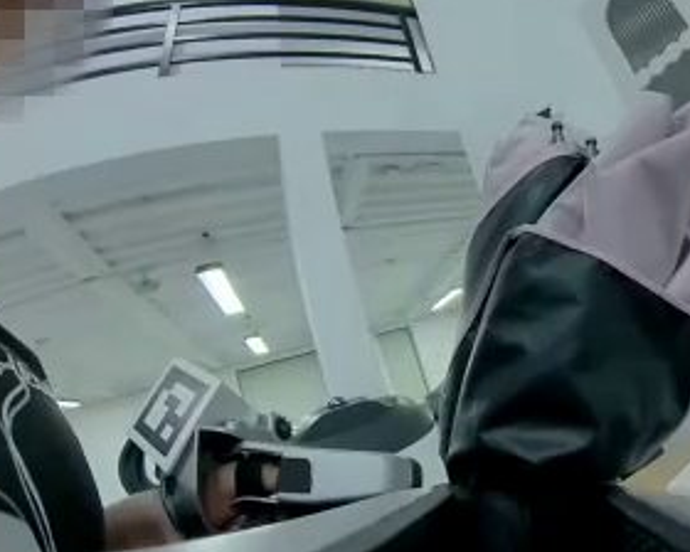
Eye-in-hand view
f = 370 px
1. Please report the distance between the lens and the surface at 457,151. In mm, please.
Estimated at 2271 mm.
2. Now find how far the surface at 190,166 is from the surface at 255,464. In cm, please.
Roughly 211.3 cm.
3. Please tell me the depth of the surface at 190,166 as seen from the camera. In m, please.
About 2.077 m.
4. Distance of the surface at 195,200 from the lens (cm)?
I'd estimate 278.7 cm.
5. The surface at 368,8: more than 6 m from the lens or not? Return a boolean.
False
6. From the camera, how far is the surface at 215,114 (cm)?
Roughly 198.3 cm from the viewpoint.
